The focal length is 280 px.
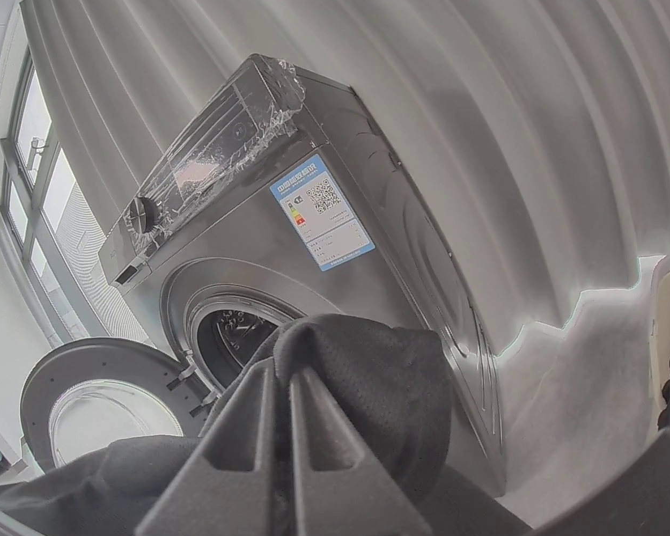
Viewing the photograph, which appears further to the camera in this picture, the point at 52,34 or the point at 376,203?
the point at 52,34

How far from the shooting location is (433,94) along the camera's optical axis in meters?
0.572

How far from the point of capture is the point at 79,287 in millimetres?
1897

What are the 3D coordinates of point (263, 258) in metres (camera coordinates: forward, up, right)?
(0.330, 0.011, -0.085)

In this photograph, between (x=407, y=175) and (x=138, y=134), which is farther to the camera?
(x=138, y=134)

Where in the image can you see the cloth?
(368, 384)

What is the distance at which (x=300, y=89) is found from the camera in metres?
0.244

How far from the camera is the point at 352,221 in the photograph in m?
0.273

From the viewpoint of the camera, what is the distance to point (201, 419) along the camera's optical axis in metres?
0.526

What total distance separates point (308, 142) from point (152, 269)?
36.6 centimetres

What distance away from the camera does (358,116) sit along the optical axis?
46.8 centimetres

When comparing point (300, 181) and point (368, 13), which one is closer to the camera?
point (300, 181)

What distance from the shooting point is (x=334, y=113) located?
33.1 cm

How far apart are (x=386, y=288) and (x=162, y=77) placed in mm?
973

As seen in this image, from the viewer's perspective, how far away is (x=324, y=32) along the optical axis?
0.507 meters

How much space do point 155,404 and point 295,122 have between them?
0.591 m

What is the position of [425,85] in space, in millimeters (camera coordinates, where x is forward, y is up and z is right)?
(568, 417, 232)

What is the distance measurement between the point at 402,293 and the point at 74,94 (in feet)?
4.869
